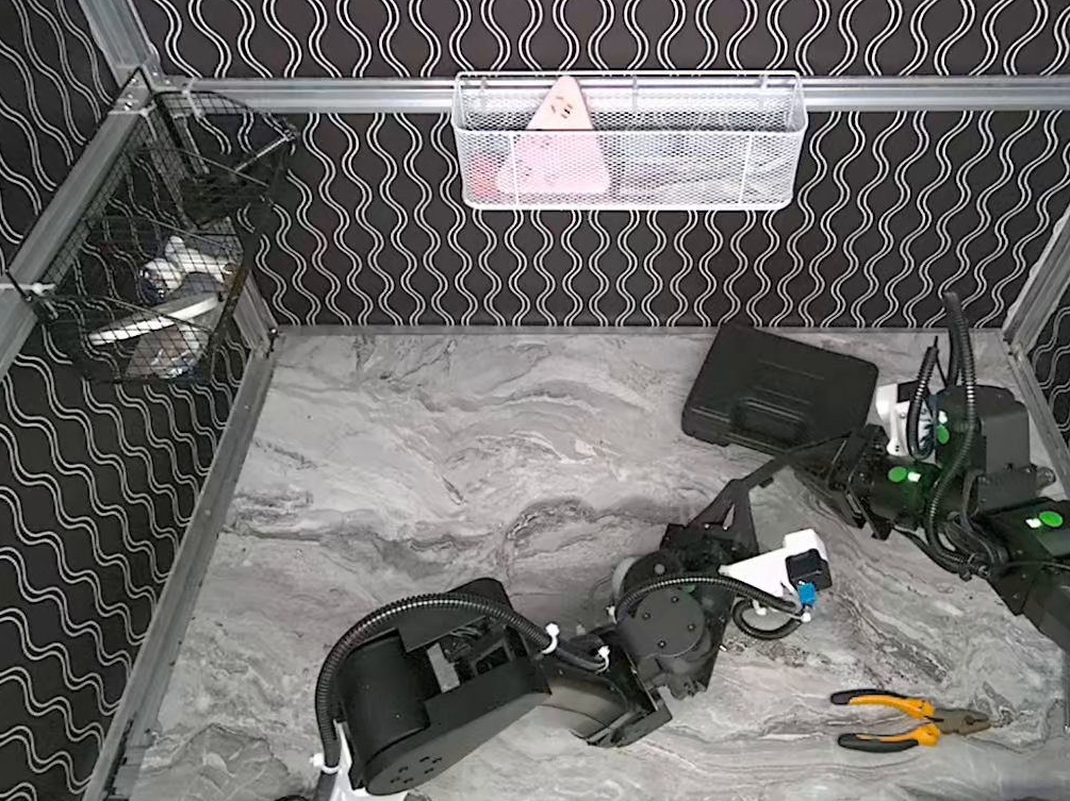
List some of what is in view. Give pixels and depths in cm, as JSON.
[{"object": "black plastic tool case", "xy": [754, 389], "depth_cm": 109.0}, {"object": "yellow-handled pliers", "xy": [935, 719], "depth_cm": 86.3}]
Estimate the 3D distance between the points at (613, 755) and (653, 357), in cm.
57.9
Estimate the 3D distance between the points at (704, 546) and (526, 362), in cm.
55.3
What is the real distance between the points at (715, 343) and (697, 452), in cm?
16.9
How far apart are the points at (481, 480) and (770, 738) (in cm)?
47.8
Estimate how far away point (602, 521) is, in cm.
102.4
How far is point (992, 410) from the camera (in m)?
0.595
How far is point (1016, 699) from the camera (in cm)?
88.0
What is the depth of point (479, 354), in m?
1.203
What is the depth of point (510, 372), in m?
1.182
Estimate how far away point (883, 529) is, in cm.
73.6
